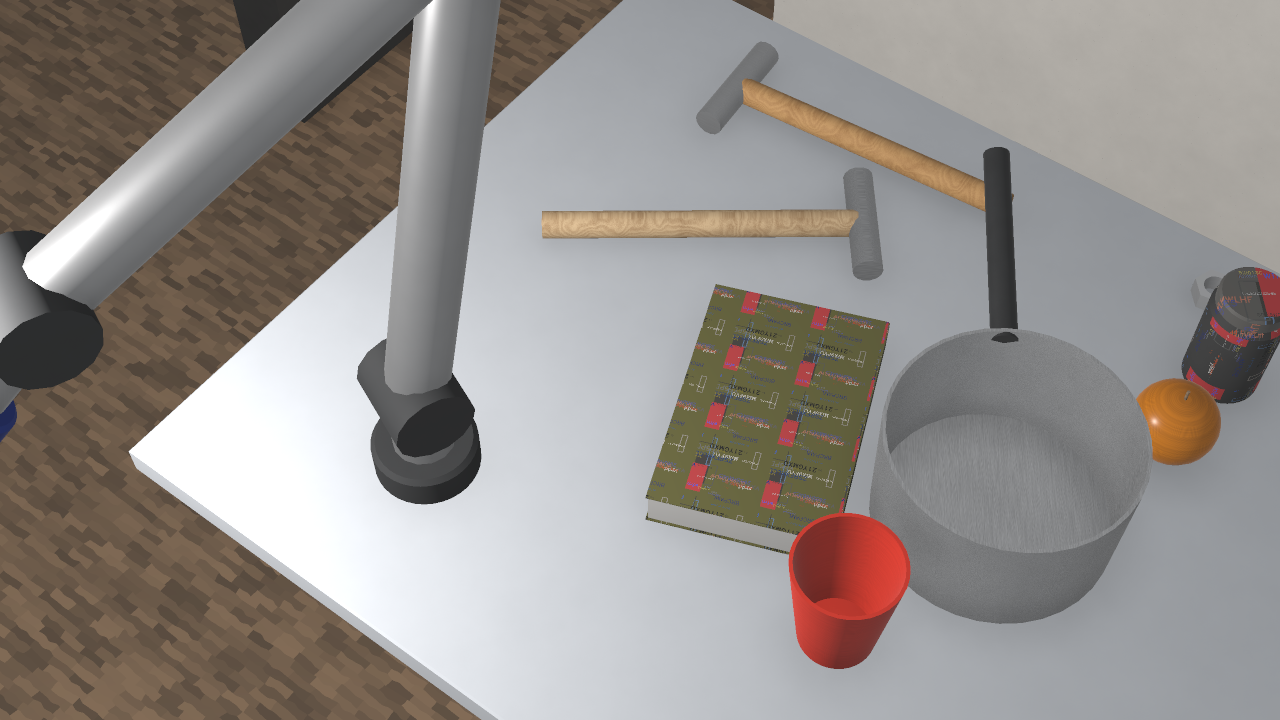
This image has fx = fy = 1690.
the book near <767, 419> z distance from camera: 1.37 m
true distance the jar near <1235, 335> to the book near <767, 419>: 0.38 m
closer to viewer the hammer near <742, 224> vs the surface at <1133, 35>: the hammer near <742, 224>
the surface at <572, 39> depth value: 2.85 m
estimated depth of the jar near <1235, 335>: 1.34 m
